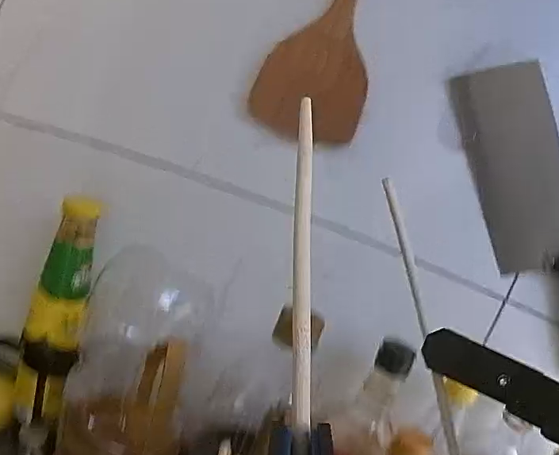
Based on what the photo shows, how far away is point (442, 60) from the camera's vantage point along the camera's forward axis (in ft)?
1.276

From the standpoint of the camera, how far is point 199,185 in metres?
0.438

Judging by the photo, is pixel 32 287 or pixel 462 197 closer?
pixel 462 197

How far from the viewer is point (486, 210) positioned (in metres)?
0.398

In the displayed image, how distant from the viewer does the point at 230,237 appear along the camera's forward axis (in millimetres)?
440

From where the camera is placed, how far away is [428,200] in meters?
0.408

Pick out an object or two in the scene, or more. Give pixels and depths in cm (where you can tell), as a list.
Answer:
- pale wooden chopstick (302, 293)
- cleaver (524, 174): 38.0 cm
- wooden spatula (322, 63): 40.0 cm

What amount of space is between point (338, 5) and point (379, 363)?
305 mm

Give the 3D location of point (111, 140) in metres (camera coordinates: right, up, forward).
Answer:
(-0.160, 0.088, 0.446)

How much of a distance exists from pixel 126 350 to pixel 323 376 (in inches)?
7.22

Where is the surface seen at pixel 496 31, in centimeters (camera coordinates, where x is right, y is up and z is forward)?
(18.5, 18.0, 37.6)

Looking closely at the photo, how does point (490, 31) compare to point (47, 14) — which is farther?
point (47, 14)

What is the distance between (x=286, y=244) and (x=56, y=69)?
29.4 cm

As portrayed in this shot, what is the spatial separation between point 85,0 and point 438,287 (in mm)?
441

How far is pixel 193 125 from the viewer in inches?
16.99

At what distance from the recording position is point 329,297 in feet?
1.421

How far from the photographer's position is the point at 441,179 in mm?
404

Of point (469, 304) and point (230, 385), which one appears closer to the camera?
point (469, 304)
